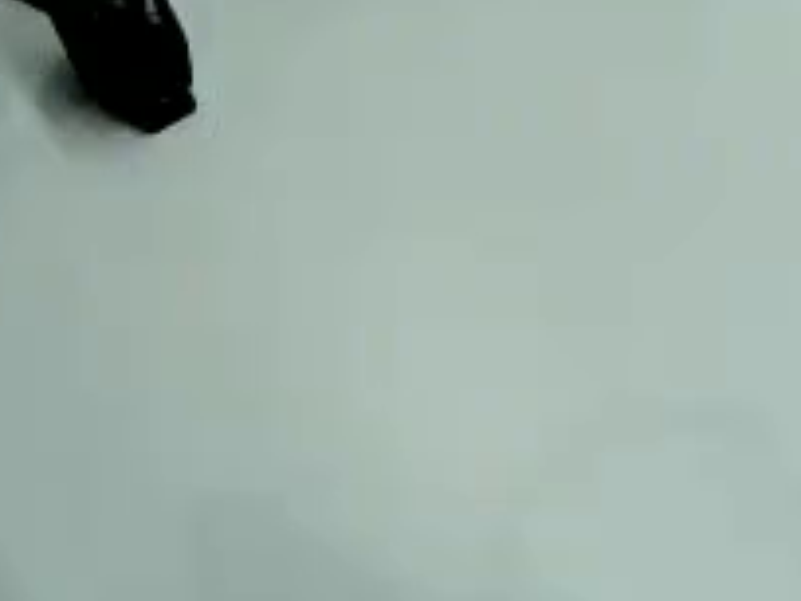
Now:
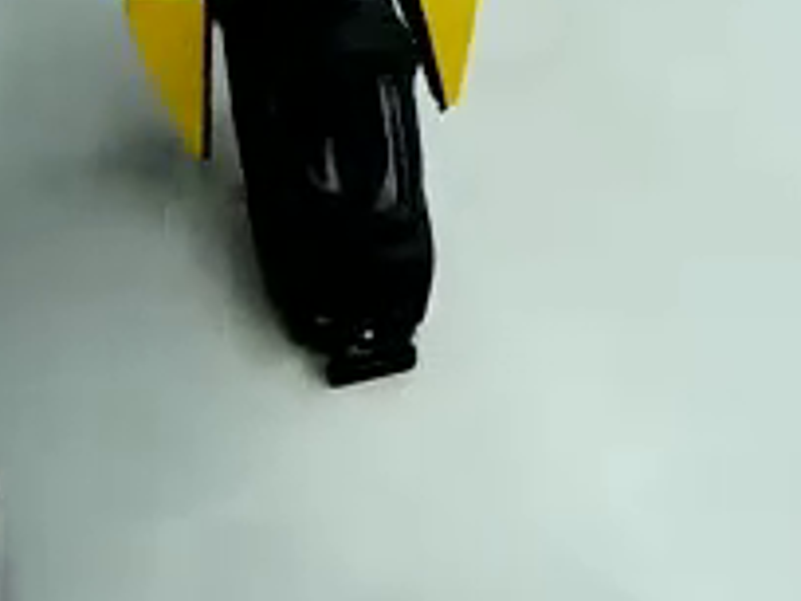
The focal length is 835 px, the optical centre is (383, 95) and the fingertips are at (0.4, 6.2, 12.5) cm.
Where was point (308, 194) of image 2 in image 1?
[105, 10]
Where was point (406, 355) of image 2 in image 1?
[189, 100]
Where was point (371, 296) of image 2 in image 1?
[160, 78]
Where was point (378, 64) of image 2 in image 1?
out of view
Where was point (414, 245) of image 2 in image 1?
[174, 39]
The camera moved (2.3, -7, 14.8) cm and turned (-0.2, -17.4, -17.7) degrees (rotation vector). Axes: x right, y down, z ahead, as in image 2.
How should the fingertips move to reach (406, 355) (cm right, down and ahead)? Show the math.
Same point in image 1: (189, 100)
Lens distortion: small
Without the rotation = (189, 100) rotated by (0.2, 17.4, 17.7) degrees = (450, 78)
Shift in y = 78 − 355 = -277 px
Pixels from centre = 78 − 95 = -17 px
Depth = (focal length × move down − pixels from centre × move ahead) / shift = (835 × (-7) − (-17) × 14.8) / (-277) = (-5845 − (-251.6)) / (-277) = -5593.4 / (-277) = 20.2 cm
Right of the camera ≈ 0.6 cm
Down from the camera ≈ 6.5 cm
Offset = (right, down, depth) − fingertips = (0.6, 6.5, 20.2) − (0.4, 6.2, 12.5) = (0.2, 0.3, 7.7) cm
Between the fingers? no
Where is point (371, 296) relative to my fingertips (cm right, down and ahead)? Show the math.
Same point in image 1: (160, 78)
Lens distortion: small
Without the rotation = (160, 78) rotated by (0.2, 17.4, 17.7) degrees = (430, 49)
Shift in y = 49 − 296 = -247 px
Pixels from centre = 49 − 95 = -46 px
Depth = (focal length × move down − pixels from centre × move ahead) / shift = (835 × (-7) − (-46) × 14.8) / (-247) = (-5845 − (-680.8)) / (-247) = -5164.2 / (-247) = 20.9 cm
Right of the camera = (x − centre x) × depth / focal length = (371 − 383) × 20.9 / 835 = -0.3 cm
Down from the camera = (y − centre y) × depth / focal length = (296 − 95) × 20.9 / 835 = 5.0 cm
Offset = (right, down, depth) − fingertips = (-0.3, 5.0, 20.9) − (0.4, 6.2, 12.5) = (-0.7, -1.2, 8.4) cm
Between the fingers? no
